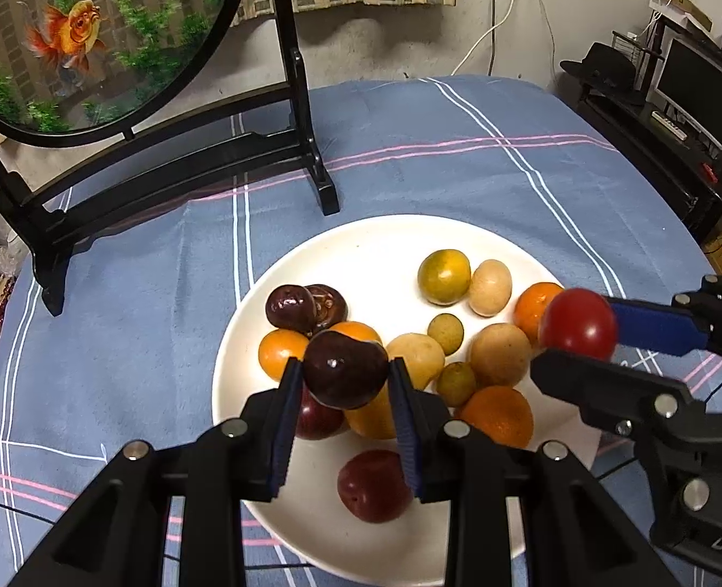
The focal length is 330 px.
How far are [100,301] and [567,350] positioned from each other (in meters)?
0.365

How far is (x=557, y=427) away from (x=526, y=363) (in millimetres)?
52

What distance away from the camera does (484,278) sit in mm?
216

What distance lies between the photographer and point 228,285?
0.873ft

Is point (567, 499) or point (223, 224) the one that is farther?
point (223, 224)

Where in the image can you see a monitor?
(697,94)

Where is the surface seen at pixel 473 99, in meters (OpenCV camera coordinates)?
(0.163, -0.271, 0.395)

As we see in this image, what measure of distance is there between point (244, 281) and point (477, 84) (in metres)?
0.453

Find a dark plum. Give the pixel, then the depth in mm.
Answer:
(344, 375), 110 mm

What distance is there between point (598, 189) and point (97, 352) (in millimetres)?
545

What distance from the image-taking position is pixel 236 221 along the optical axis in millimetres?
309

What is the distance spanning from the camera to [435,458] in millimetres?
74

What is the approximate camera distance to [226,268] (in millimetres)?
276

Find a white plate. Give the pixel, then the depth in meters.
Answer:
(371, 241), 0.254 meters

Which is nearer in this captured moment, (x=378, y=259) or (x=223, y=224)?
(x=378, y=259)

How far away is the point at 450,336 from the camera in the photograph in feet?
0.685

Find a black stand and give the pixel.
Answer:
(171, 154)

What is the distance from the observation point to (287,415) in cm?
9.0

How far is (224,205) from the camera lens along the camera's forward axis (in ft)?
1.055

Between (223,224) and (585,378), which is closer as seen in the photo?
(585,378)

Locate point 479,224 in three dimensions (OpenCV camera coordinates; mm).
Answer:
(107, -61, 281)
